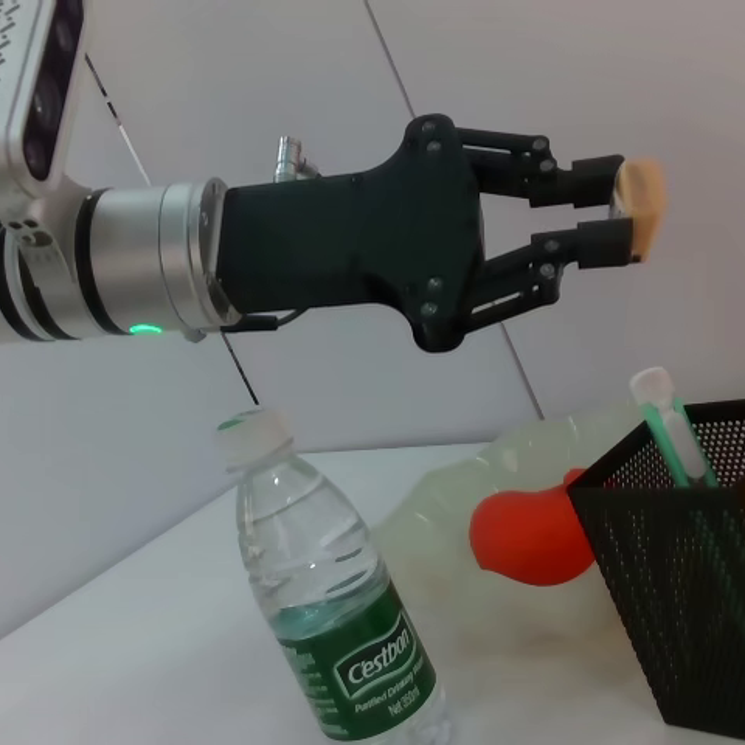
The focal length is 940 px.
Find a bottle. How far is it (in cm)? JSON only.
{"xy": [322, 585], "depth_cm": 40.9}
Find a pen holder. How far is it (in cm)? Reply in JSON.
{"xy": [711, 573], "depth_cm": 33.4}
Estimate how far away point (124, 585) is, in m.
0.887
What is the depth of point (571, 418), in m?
0.616
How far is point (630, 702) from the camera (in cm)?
40.9
